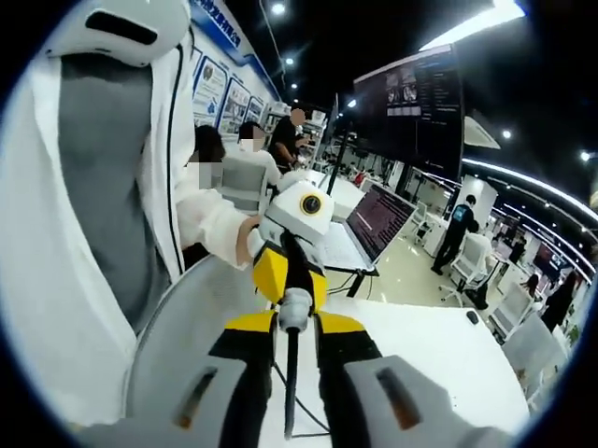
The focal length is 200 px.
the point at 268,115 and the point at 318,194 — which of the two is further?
the point at 268,115

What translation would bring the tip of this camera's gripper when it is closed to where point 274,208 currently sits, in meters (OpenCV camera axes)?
(-0.033, -0.082, 0.112)

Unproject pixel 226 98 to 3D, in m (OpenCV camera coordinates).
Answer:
(-0.988, -1.744, 2.172)

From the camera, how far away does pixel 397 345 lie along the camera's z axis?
0.49 metres

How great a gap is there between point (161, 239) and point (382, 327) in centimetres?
67.1

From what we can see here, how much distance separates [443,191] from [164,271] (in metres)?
6.51

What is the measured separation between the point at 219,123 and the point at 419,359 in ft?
9.82

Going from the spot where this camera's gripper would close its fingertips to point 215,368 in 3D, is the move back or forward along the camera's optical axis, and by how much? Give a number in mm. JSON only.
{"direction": "back", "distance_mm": 79}

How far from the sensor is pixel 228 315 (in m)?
0.36

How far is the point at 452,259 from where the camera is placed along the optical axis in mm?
2683

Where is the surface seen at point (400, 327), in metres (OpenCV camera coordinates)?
(0.367, 0.368, 0.571)

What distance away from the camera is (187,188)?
0.30m

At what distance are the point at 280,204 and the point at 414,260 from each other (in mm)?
3799

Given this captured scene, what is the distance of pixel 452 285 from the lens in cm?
261.9

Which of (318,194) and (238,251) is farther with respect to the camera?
(238,251)

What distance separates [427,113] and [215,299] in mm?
668

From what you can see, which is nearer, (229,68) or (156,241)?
(156,241)

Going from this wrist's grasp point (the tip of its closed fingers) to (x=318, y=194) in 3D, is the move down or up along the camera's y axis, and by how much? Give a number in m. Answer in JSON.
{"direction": "up", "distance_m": 0.099}

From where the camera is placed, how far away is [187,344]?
22.4cm

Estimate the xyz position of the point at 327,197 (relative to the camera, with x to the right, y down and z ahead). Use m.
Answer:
(0.036, -0.035, 0.242)

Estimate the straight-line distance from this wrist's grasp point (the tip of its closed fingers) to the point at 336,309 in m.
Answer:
0.55

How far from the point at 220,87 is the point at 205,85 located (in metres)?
0.38

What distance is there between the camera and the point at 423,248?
13.199 ft

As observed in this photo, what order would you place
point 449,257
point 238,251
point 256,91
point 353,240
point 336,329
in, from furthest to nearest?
1. point 256,91
2. point 449,257
3. point 353,240
4. point 238,251
5. point 336,329

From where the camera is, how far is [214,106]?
1978 millimetres

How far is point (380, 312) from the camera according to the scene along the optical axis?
0.64m

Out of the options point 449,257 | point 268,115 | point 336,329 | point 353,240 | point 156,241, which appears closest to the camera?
point 336,329
